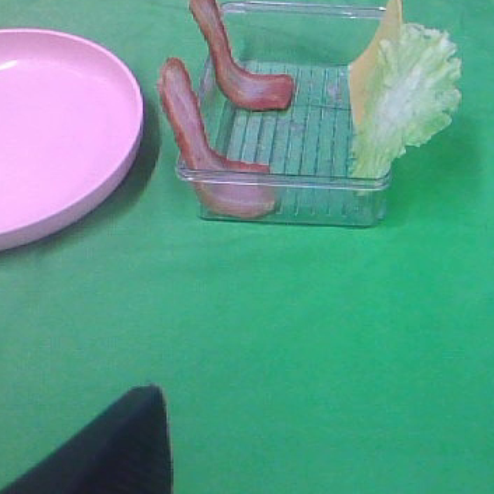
How far ahead along the tool axis is the bacon strip at pixel <251, 91> from the TCP (mm)?
439
For the bacon strip at pixel <251, 91>, what's the left/right correction for the gripper (mm)? Count left as positive.
67
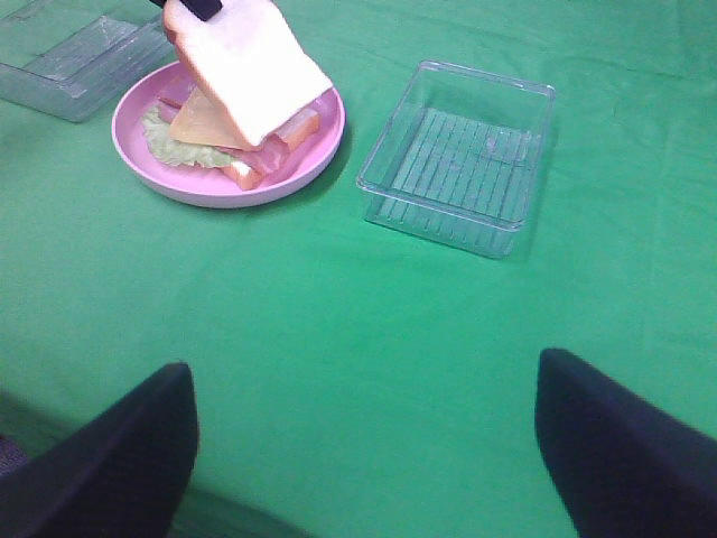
How far ahead along the tool axis is the plate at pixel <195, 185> from the TCP (mm)?
369
For the bread slice at pixel <244, 58>, what's the left/right correction for the gripper (mm)? Use signs: + is left.
84
